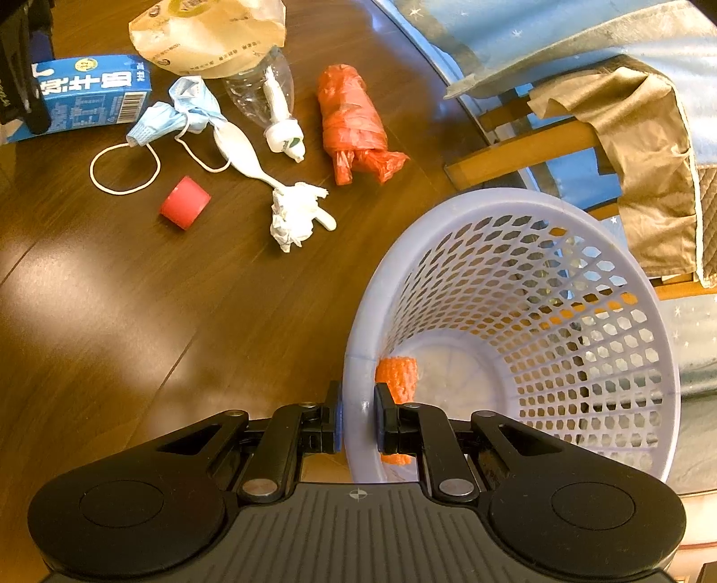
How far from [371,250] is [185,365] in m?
0.225

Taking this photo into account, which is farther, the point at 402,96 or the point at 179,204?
the point at 402,96

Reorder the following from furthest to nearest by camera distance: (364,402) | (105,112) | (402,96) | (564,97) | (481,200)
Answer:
1. (402,96)
2. (564,97)
3. (105,112)
4. (481,200)
5. (364,402)

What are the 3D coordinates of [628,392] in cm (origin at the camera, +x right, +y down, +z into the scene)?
(21.2, 5.7, 18.5)

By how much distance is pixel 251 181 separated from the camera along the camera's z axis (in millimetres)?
271

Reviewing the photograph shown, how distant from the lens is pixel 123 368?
0.186 m

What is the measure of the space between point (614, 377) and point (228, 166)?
0.351 meters

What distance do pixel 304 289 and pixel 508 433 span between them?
0.235m

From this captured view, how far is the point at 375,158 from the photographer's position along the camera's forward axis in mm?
319

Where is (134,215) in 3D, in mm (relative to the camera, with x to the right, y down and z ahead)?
(-154, -72, 202)

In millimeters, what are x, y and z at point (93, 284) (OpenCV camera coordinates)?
(-169, -21, 178)

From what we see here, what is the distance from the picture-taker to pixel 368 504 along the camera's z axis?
54 mm

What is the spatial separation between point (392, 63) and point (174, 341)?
59.0 cm

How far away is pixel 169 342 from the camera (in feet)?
0.691

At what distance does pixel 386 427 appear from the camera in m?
0.096

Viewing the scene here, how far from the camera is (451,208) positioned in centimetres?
14.6

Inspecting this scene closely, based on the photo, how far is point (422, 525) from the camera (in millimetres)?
48

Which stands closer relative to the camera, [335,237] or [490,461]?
[490,461]

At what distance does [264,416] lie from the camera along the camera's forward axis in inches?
9.81

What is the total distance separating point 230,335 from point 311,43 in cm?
41.4

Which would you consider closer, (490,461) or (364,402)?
(490,461)

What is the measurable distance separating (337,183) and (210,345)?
207mm

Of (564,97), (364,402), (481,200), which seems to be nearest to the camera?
(364,402)
